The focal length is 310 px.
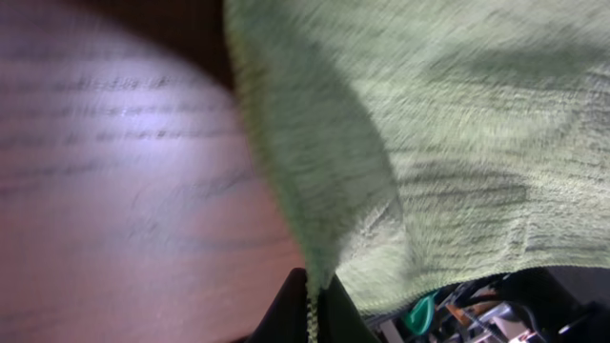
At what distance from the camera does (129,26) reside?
7.2 centimetres

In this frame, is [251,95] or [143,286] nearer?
[251,95]

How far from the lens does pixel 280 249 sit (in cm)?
17.4

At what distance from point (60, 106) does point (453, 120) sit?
139mm

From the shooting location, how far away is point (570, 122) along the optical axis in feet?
0.517

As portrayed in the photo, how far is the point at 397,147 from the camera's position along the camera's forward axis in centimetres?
13.3

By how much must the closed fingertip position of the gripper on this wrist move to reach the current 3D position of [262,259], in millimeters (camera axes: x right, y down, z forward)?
(-24, 16, 79)

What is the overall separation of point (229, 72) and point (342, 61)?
36 millimetres

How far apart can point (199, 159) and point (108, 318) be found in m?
0.112

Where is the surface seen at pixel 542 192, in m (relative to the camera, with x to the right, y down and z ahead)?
(0.146, 0.013, 0.190)

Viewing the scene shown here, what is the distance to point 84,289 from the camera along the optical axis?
0.131 m

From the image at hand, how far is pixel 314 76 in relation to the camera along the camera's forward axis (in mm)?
99

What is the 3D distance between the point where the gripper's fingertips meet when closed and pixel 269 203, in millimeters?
52

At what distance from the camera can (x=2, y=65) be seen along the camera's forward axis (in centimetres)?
6.7

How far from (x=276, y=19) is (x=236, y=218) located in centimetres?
8.7

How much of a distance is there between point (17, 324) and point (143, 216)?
7.9 centimetres

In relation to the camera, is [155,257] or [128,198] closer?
[128,198]

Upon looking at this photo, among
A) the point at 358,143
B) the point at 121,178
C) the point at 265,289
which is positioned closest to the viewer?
the point at 121,178

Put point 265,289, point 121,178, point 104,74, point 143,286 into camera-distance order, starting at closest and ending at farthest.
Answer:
point 104,74 < point 121,178 < point 143,286 < point 265,289

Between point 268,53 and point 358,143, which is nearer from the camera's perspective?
point 268,53

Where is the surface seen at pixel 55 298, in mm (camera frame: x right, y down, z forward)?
(-105, 53, 128)

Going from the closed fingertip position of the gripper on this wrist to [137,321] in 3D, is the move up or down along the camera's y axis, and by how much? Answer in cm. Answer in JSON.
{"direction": "down", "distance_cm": 4.8}

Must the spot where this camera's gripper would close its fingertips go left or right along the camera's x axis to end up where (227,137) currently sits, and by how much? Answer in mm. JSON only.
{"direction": "left", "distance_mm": 26}

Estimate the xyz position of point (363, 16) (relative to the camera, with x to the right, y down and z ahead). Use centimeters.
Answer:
(1.6, -4.5, 9.0)

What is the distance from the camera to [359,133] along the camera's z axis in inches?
4.79

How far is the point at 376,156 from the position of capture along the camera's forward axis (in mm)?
132

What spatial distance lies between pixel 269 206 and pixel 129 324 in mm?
107
